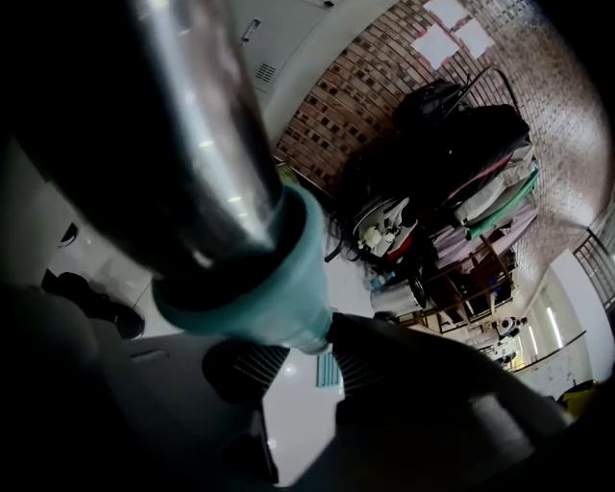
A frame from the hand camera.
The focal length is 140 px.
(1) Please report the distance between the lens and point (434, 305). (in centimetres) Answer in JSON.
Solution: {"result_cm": 105.7}
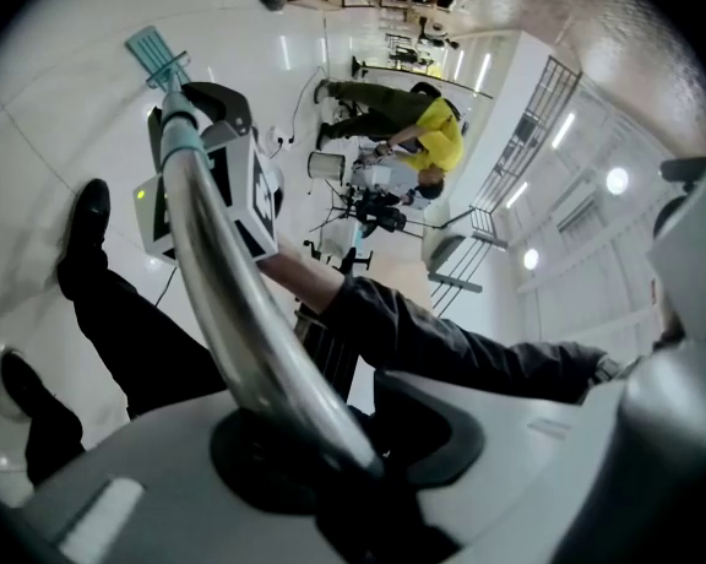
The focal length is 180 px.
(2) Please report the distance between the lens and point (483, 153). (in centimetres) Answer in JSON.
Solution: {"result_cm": 285.9}
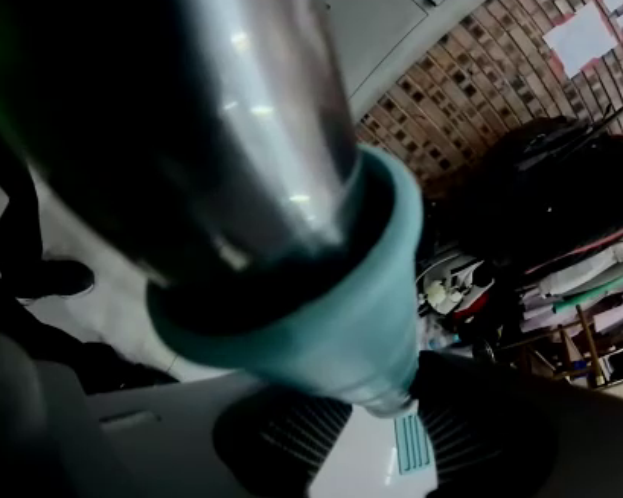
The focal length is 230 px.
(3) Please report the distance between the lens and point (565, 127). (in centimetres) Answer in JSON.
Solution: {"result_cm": 34.7}
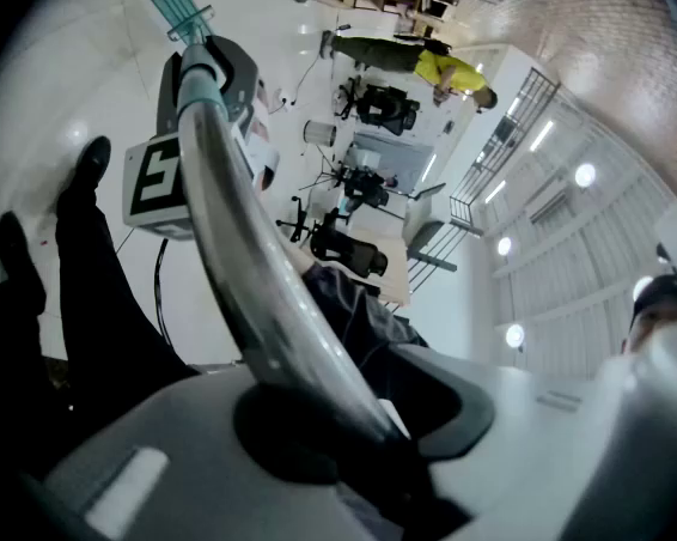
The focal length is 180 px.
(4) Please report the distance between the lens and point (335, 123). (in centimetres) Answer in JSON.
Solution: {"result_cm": 204.3}
